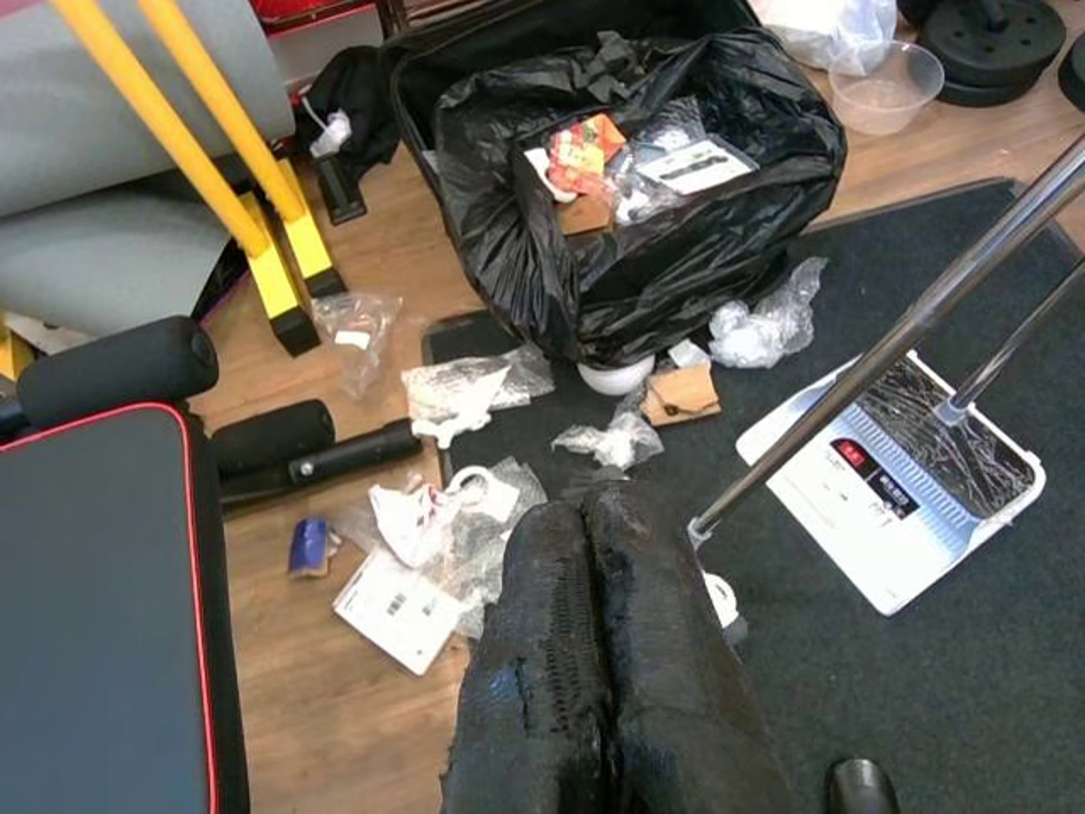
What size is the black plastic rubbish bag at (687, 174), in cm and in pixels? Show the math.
True span ≈ 48.7 cm
Endpoints: (458, 248), (840, 126)
Apparent span = √((840 − 458)² + (248 − 126)²) = 401 px
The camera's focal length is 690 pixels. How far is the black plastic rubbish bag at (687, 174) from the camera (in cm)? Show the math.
Distance = focal length × true span ÷ apparent span = 690 × 48.7 ÷ 401 = 83.8 cm
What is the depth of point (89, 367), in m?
0.487
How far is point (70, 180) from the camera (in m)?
0.887
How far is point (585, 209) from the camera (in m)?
0.903
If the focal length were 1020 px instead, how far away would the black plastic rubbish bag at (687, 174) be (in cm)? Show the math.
Distance = focal length × true span ÷ apparent span = 1020 × 48.7 ÷ 401 = 123.9 cm
